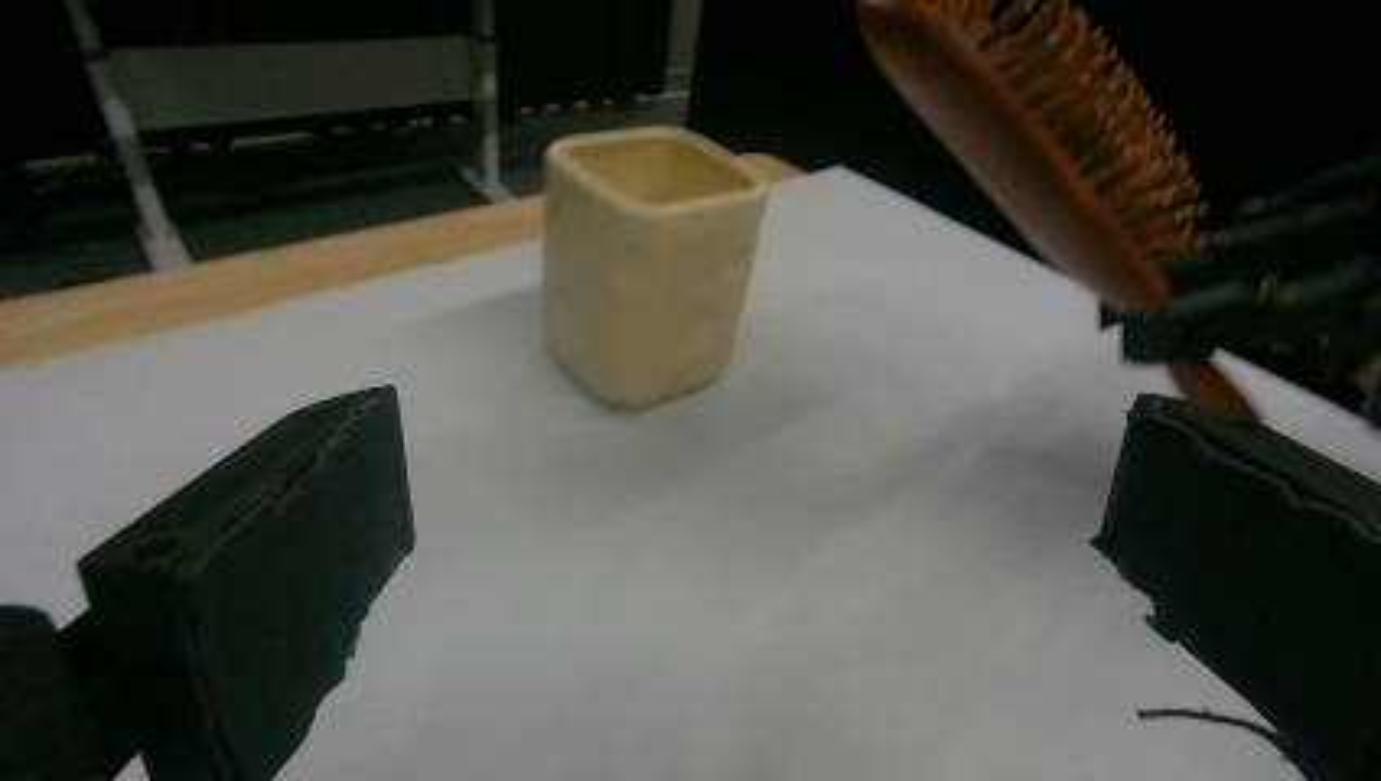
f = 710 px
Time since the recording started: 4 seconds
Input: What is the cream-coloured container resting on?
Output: It is resting on a table with a white covering.
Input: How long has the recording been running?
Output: 4 seconds
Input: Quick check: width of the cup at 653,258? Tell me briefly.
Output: Best guess: 9.8cm.
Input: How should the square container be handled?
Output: Grip it gently and keep it upright.
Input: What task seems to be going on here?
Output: A robot seems to be moving a hairbrush, perhaps to put it in the container.
